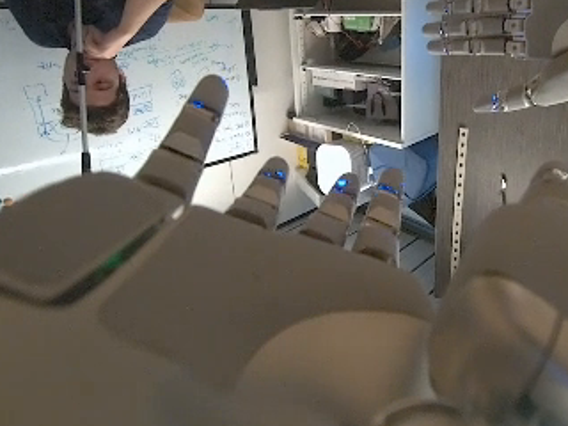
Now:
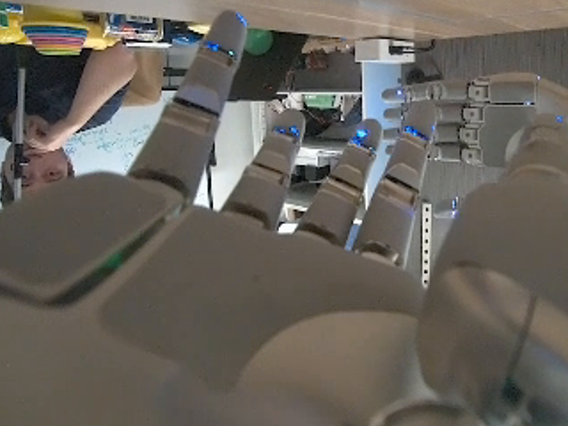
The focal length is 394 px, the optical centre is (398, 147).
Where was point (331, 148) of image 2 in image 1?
[368, 72]
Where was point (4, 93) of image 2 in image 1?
[62, 3]
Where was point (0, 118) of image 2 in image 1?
[61, 28]
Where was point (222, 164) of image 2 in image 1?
[264, 84]
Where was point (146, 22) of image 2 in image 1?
out of view
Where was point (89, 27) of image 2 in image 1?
out of view
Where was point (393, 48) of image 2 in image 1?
out of view
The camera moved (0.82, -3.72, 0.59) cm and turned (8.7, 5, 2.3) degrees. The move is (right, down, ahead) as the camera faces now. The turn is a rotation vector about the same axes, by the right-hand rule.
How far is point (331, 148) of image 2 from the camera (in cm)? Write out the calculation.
Same point in image 1: (368, 72)
Lens distortion: small, but non-square pixels can throw off triangulation
Estimated depth ~ 160.4 cm
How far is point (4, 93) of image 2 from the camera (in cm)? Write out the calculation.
Same point in image 1: (62, 3)
Lens distortion: small, but non-square pixels can throw off triangulation
Estimated depth ~ 121.8 cm
